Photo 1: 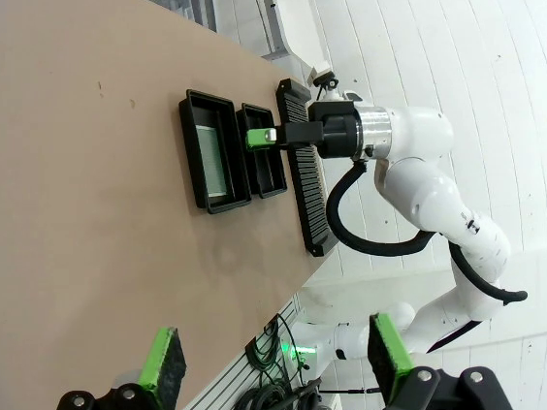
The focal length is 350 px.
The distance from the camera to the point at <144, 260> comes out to 401 millimeters.
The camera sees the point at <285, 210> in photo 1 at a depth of 828 millimeters.
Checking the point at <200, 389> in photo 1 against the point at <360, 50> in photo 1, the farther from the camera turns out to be the point at <360, 50> in photo 1.
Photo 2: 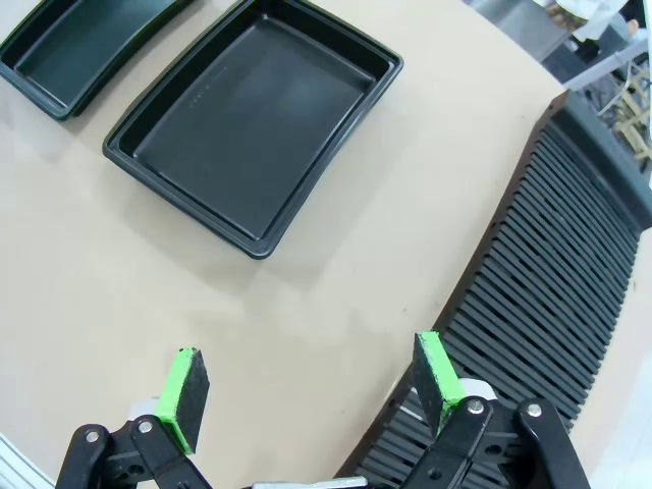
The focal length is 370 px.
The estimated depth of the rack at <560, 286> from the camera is 271 millimeters.
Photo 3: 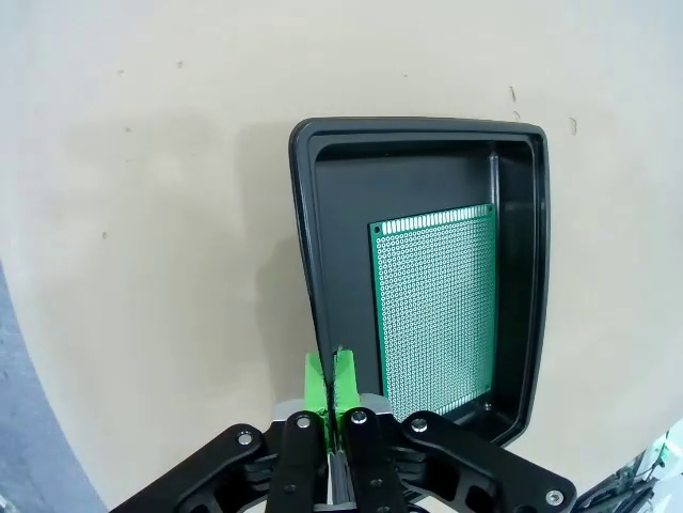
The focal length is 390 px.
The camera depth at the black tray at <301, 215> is 121 millimeters.
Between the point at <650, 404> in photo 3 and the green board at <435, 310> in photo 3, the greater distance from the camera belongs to the point at <650, 404> in photo 3.
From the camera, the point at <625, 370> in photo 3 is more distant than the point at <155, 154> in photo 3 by 125 millimeters.
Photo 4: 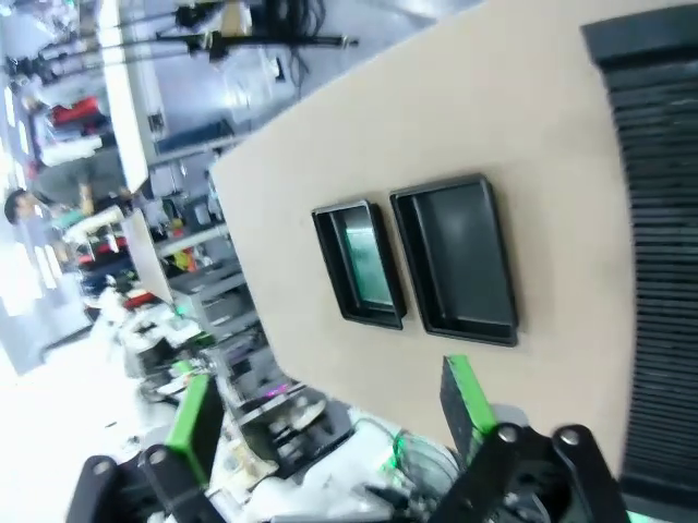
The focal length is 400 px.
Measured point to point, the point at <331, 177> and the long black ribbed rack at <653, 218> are 440 millimeters apart.
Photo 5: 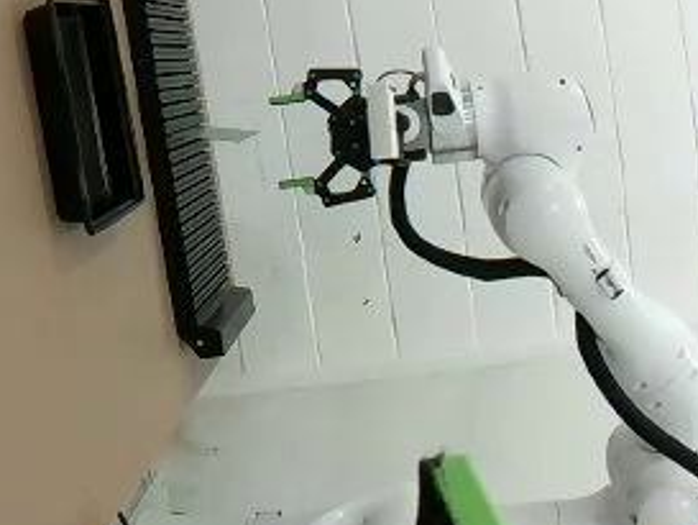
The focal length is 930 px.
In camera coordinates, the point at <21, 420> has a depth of 585 millimeters.
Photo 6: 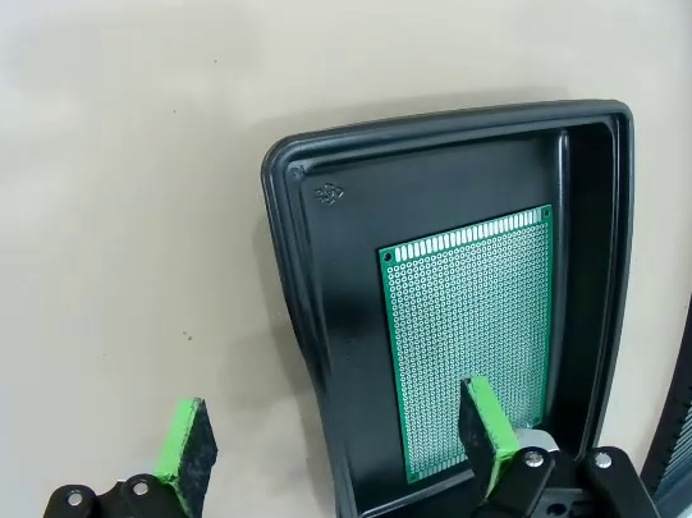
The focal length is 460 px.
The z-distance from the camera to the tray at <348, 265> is 151 millimeters.
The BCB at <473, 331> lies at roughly 179 millimeters from the camera.
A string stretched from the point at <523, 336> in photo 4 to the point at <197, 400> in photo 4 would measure 396 millimeters.
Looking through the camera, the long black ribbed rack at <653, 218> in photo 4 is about 250 millimeters away.
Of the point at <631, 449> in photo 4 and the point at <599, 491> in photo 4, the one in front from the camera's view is the point at <599, 491> in photo 4.
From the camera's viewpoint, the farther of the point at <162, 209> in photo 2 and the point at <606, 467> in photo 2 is the point at <606, 467> in photo 2.
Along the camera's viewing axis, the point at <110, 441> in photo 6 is 141 millimeters out.
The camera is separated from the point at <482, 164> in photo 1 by 1715 millimeters.
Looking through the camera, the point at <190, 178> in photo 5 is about 991 millimeters away.
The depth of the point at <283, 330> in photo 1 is 1017 millimeters.
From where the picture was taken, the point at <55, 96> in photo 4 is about 3385 millimeters away.
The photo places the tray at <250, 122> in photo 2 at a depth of 255 millimeters.
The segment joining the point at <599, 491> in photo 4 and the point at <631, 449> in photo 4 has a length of 373 millimeters.
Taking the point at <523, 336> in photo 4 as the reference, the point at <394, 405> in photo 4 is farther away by 265 millimeters.
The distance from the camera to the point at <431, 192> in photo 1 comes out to 476 millimeters.
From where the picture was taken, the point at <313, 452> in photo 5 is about 2234 millimeters away.
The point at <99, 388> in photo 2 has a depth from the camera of 211 millimeters.
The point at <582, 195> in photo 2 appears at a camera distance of 288 millimeters.
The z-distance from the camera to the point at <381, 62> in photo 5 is 2064 millimeters.
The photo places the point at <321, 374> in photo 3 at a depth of 133 millimeters.
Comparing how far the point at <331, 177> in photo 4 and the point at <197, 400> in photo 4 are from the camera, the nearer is the point at <197, 400> in photo 4.
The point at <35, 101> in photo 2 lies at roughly 198 millimeters from the camera.
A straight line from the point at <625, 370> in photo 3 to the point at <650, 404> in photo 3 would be 117 millimeters long.
